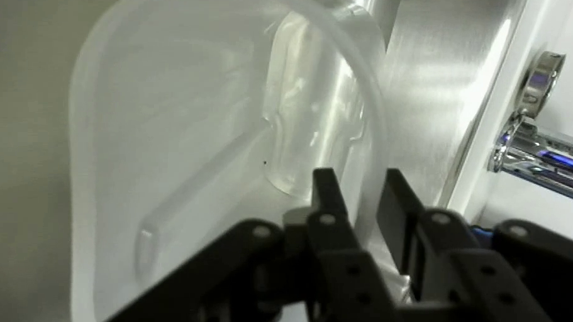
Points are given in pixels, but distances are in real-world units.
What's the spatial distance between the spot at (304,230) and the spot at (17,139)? ~6.4 inches
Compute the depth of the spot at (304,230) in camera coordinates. ~5.1 inches
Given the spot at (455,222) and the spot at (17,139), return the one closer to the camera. the spot at (455,222)
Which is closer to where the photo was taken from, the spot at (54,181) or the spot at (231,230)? the spot at (231,230)
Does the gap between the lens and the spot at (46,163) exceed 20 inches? nope
